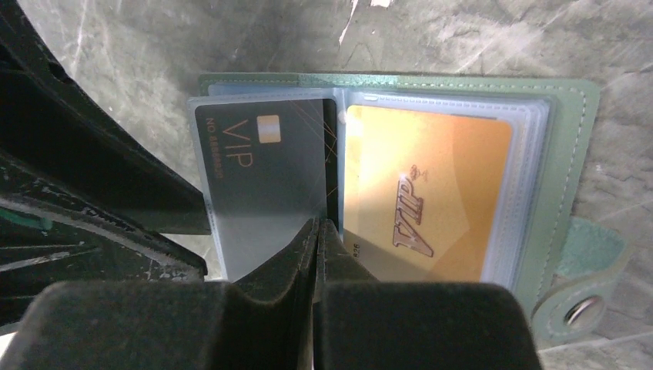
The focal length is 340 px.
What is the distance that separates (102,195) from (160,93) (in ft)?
0.287

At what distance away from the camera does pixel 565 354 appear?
12.2cm

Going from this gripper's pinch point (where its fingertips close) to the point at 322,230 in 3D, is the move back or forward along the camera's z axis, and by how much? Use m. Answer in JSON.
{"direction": "back", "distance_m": 0.024}

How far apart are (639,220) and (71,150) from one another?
18.9cm

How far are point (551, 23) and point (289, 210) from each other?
111 millimetres

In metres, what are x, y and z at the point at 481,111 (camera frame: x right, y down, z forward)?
(0.044, -0.021, 0.098)

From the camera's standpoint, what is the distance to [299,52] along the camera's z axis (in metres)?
0.138

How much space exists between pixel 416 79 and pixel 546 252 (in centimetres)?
7.5

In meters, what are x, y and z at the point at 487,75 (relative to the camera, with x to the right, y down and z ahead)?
(0.049, -0.034, 0.105)

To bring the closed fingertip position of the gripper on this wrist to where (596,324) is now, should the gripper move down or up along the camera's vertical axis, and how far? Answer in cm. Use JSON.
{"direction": "down", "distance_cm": 3.0}

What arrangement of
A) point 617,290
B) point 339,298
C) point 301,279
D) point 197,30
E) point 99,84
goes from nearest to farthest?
1. point 339,298
2. point 301,279
3. point 617,290
4. point 197,30
5. point 99,84

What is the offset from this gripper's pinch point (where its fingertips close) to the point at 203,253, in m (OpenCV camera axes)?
(-0.083, 0.029, 0.080)

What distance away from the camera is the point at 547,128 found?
101 mm

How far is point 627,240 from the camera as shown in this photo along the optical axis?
100 mm

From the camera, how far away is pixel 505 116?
95mm

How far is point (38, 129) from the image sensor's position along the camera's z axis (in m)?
0.116

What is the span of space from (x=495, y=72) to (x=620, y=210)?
2.19 inches

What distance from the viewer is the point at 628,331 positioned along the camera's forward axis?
108 mm

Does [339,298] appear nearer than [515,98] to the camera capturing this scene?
Yes

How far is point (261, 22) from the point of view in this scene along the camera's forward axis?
14.3cm

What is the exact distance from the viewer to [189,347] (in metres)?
0.029

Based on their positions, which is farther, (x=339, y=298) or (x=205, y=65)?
(x=205, y=65)

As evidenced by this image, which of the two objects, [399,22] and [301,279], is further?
[399,22]

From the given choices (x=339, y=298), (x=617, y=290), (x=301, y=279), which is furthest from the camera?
(x=617, y=290)

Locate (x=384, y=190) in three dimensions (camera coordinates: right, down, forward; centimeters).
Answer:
(1.9, 0.2, 12.2)

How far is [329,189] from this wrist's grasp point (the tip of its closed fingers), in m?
0.018

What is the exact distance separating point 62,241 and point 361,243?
10.0 centimetres
